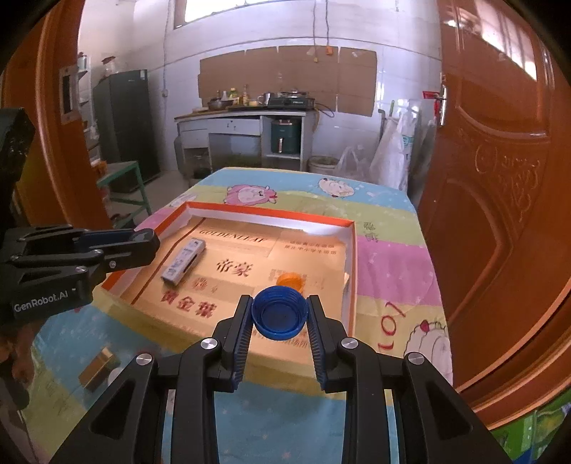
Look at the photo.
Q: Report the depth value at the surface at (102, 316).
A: About 20.7 cm.
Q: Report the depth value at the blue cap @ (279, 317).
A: About 11.5 cm.
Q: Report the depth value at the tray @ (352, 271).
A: About 25.3 cm.
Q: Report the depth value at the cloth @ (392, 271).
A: About 28.1 cm.
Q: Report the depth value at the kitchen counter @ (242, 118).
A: About 148.6 cm.
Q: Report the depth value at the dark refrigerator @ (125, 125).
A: About 172.9 cm.
